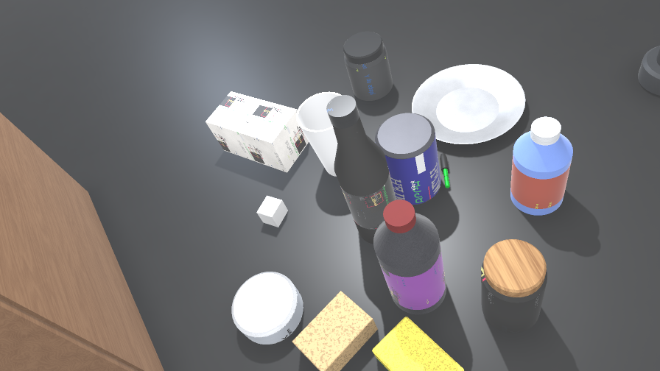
The distance between the lens and the plate at (470, 103) is 75.7 cm.
As the crow flies, the spot at (340, 266) to the plate at (470, 103) is 32.0 cm.
The z-distance from the camera to the jar at (513, 285) is 47.3 cm.
The spot at (526, 143) appears at a camera distance of 56.5 cm.
The distance between the lens and the bottle at (541, 168) is 55.7 cm.
Looking through the camera, the spot at (490, 127) is about 71.7 cm away.
From the lens, the spot at (419, 41) is about 87.2 cm away.
The z-distance from the camera to the spot at (340, 266) is 65.5 cm.
